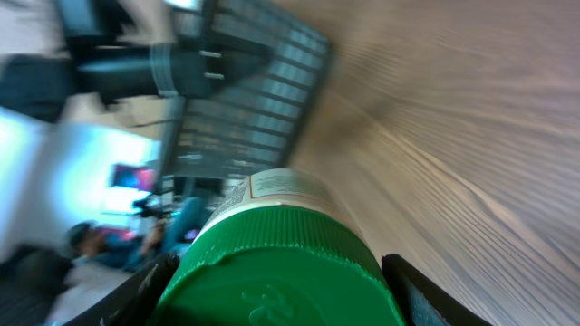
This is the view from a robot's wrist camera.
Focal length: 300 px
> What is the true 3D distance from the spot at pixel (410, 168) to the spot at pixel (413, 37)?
193 millimetres
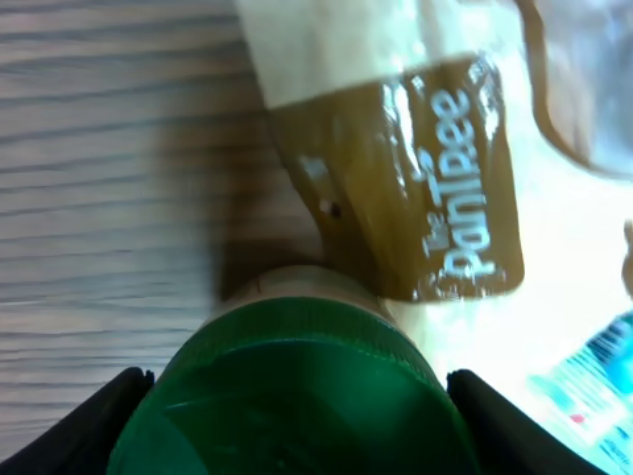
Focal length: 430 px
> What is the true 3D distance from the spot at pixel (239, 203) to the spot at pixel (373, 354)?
90 millimetres
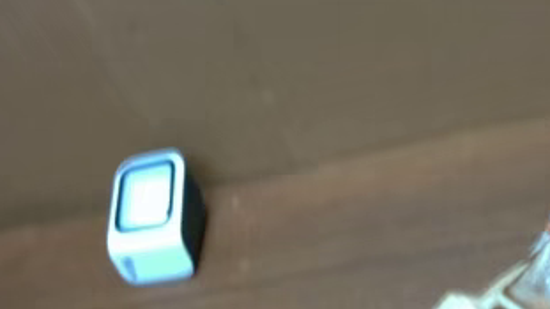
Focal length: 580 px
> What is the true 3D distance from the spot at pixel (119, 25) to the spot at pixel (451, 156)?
390 millimetres
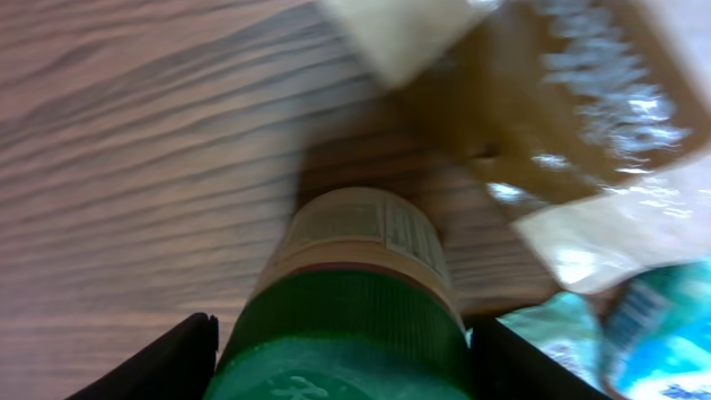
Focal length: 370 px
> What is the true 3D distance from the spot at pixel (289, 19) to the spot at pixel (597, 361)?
184 millimetres
